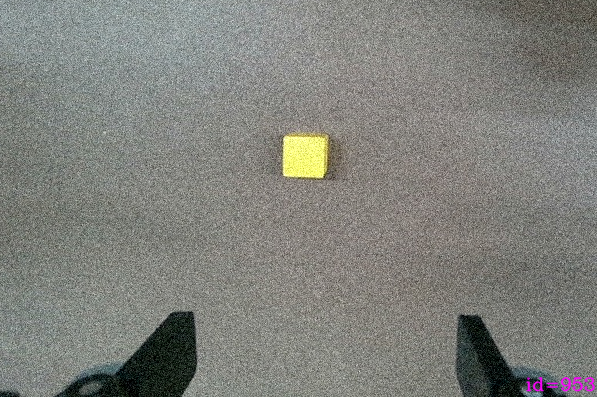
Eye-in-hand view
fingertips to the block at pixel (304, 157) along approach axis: 37 cm
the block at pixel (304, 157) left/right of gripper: Left
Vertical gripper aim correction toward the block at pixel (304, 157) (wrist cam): Up
